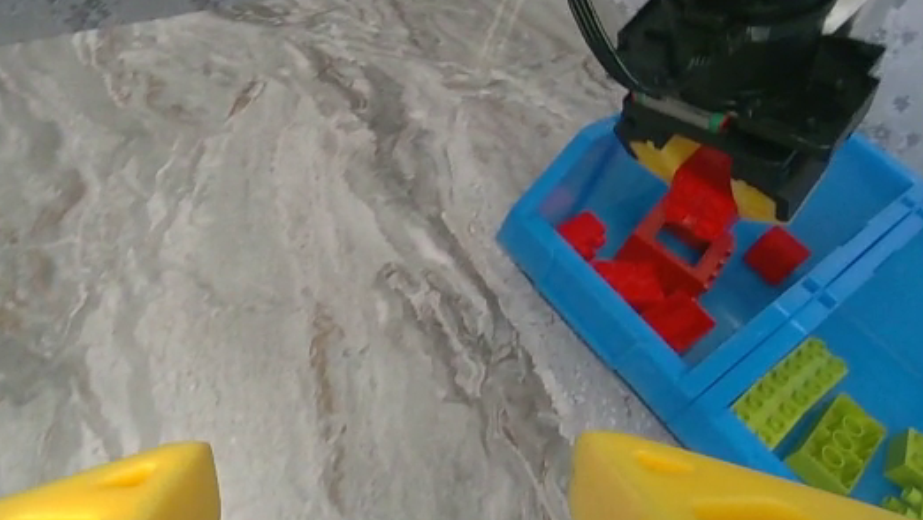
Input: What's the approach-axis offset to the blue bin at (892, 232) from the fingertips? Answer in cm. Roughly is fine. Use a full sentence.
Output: To be level with the blue bin, the gripper must still advance 29 cm.
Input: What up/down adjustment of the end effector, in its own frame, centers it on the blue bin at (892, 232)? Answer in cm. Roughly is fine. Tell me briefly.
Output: It's 12 cm down in the gripper's frame.
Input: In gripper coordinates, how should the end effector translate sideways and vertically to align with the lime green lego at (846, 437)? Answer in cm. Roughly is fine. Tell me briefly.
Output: The gripper should go 28 cm right and 23 cm down.
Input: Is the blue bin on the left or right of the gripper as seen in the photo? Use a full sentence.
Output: The lateral correction needed for the blue bin is to the right.
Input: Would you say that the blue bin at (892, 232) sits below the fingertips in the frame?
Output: No.
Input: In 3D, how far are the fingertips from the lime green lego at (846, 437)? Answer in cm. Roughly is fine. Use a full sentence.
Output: The straight-line distance between the gripper tips and the lime green lego at (846, 437) is 43 cm.
